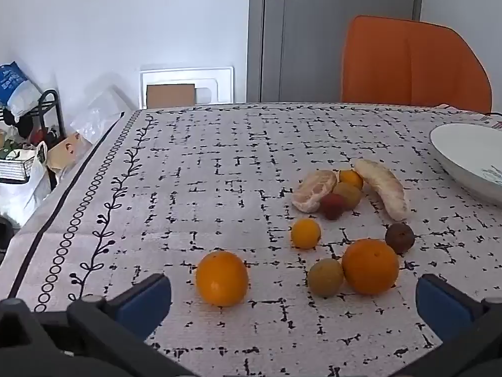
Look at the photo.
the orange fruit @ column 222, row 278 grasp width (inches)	1.4
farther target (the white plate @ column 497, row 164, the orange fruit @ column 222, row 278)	white plate
